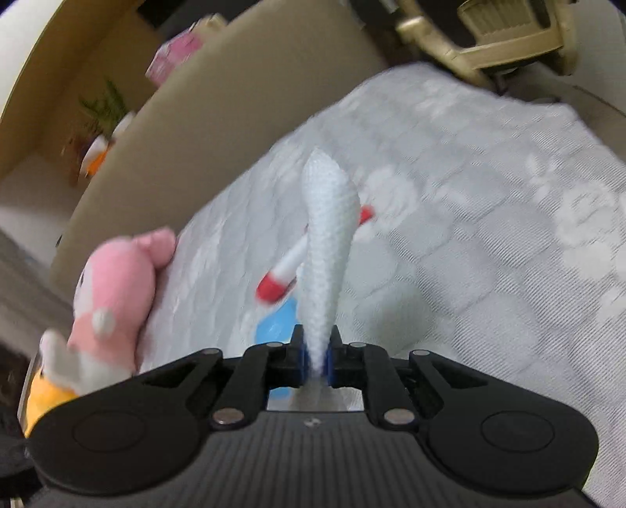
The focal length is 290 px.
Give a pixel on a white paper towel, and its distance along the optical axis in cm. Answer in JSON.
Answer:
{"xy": [328, 249], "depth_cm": 11.7}

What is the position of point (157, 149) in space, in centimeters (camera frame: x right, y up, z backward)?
(-43.6, 31.8, -67.7)

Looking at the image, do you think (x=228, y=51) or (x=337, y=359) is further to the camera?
(x=228, y=51)

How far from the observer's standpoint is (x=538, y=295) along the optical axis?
18.1 cm

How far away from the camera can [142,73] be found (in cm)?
77.2

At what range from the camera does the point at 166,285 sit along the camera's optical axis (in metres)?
0.66

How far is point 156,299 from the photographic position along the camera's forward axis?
654 mm

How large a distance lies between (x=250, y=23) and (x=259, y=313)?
0.67 metres

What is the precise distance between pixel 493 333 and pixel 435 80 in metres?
0.47

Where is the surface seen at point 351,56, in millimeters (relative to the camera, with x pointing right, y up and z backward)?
(92, 530, -597)

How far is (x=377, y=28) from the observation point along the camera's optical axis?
512 mm

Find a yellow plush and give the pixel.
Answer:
(42, 398)

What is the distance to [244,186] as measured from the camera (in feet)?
2.21

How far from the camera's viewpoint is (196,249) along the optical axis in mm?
647

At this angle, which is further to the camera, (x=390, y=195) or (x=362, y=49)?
(x=362, y=49)

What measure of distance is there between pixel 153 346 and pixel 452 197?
23.78 inches

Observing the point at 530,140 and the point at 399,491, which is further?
the point at 530,140

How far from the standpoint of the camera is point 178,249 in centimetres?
74.0

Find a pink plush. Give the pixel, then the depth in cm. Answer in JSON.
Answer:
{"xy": [117, 297], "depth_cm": 51.5}

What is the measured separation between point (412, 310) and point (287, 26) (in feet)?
2.29
